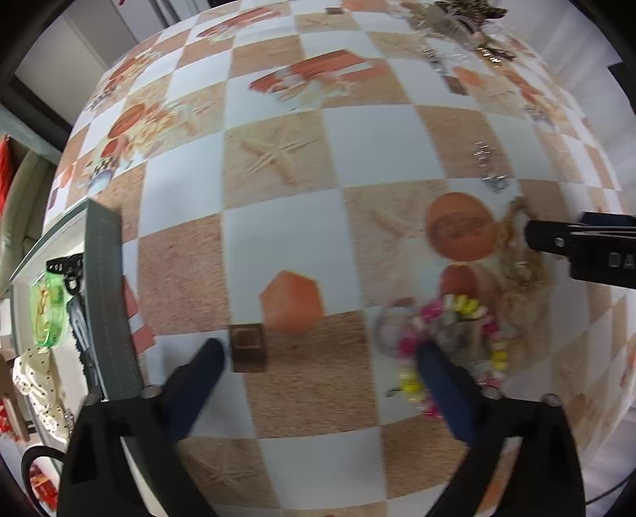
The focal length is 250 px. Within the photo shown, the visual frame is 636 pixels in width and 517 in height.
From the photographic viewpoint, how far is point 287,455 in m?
0.109

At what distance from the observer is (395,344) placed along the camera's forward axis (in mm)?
116

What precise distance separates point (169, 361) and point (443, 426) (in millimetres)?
164

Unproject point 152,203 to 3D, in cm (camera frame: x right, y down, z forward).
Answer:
(-11.5, -4.7, 13.4)

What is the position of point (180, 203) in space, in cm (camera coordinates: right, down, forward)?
(-8.8, -4.3, 13.3)

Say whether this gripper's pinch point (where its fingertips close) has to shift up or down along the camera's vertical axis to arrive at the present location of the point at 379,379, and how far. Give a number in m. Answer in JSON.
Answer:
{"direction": "down", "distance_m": 0.020}

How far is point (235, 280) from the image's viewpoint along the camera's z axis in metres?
0.124

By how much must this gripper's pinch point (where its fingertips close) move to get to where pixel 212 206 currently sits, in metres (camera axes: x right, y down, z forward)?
(-0.064, -0.073, 0.000)

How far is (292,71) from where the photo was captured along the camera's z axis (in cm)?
14.7

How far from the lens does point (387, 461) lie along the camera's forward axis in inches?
4.17

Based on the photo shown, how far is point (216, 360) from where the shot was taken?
103 millimetres

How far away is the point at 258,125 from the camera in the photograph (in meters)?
0.139

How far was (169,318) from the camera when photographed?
122 mm

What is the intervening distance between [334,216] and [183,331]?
106 millimetres

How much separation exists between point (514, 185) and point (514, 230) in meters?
0.038

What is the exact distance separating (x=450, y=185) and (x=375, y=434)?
0.150 metres

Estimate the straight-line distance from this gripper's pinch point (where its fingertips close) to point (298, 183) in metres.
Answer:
0.085

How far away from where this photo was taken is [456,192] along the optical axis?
127 millimetres

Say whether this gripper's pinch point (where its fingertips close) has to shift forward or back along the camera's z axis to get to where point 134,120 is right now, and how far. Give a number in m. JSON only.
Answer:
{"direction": "forward", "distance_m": 0.019}

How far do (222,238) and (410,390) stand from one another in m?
0.129

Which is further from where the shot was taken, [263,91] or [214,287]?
[263,91]

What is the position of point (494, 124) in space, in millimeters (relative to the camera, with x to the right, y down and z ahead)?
(142, -121, 136)

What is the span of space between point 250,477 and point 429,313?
145 mm
